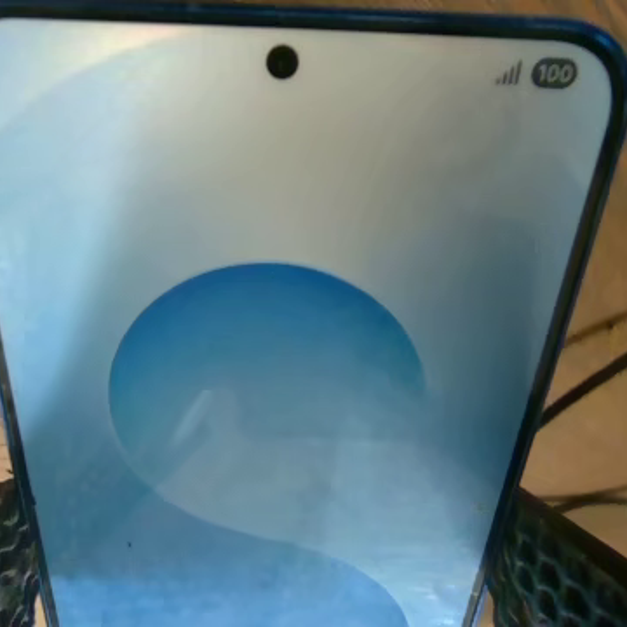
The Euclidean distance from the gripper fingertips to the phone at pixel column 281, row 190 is 5.7 centimeters.
